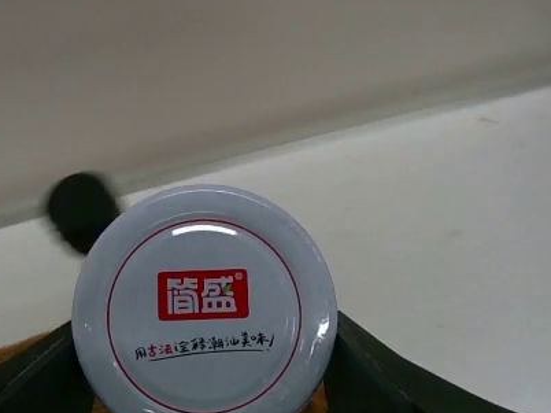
Operator: how far is the spot at 45,297 from the spot at 435,51 in real life
Options: 0.448 meters | 0.977 meters
Robot: 0.448 meters
Operator: How far back is the black cap at pixel 81,210 relative to the silver-lidded blue-label jar at pixel 204,299, as seen by the camera?
Options: 0.096 meters | 0.338 meters | 0.223 meters | 0.147 meters
Robot: 0.096 meters
Operator: What's the spatial distance between the silver-lidded blue-label jar at pixel 204,299 and the black cap at pixel 81,210?
Options: 0.064 meters | 0.117 meters
Robot: 0.117 meters
Operator: How distant is the spot at 406,319 from the spot at 19,88?
Options: 0.629 meters | 0.392 meters
Robot: 0.392 meters
